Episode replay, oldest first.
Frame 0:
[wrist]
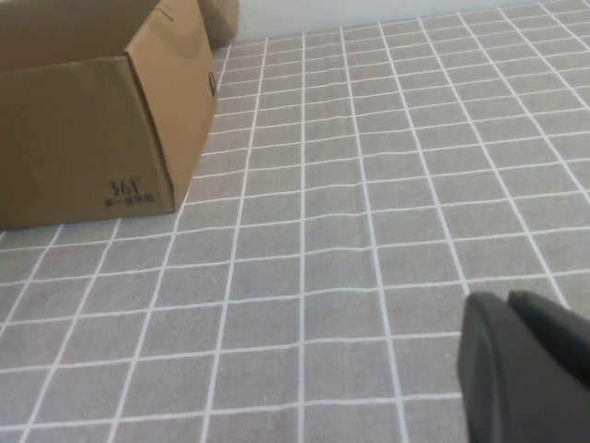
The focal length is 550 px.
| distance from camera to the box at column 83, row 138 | 0.392 m |
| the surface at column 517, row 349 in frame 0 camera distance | 0.093 m |
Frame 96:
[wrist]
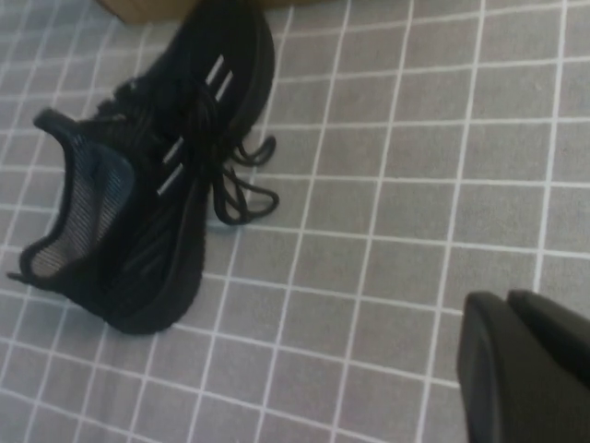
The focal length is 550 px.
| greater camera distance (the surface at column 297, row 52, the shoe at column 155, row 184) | the surface at column 297, row 52 |
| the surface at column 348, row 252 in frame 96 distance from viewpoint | 0.351 m |
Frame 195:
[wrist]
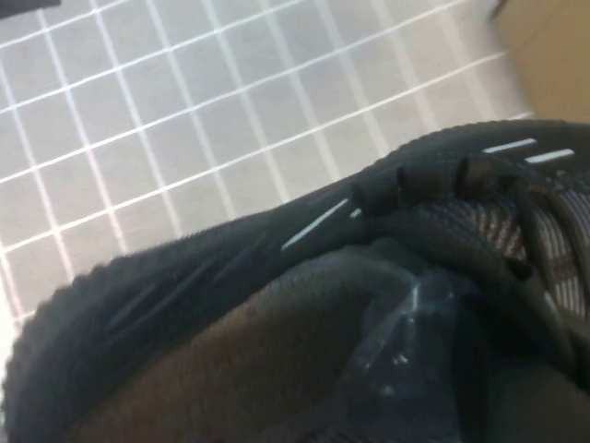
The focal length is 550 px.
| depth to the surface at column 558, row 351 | 0.092 m |
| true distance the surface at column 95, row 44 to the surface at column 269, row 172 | 0.160 m |
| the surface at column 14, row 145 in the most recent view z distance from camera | 0.399 m |
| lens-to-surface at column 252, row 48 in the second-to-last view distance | 0.401 m |
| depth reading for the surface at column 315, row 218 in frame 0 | 0.405 m |
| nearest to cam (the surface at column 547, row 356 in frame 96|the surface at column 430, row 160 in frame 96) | the surface at column 547, row 356 in frame 96 |
